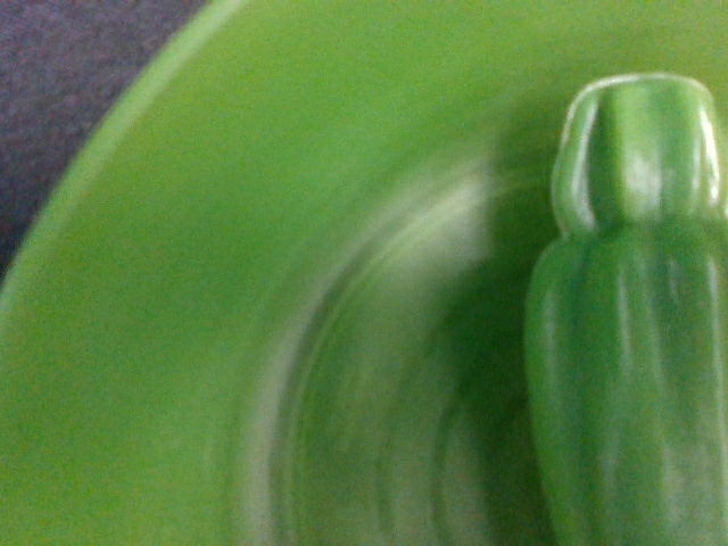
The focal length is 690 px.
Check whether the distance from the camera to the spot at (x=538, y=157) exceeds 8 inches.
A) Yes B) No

B)

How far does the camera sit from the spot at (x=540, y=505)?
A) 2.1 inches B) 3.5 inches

B)

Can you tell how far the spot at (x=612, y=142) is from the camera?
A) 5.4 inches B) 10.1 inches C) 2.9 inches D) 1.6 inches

C)

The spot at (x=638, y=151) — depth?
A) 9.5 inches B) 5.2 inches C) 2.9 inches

C)

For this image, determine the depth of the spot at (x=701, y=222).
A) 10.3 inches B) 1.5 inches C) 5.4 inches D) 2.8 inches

D)

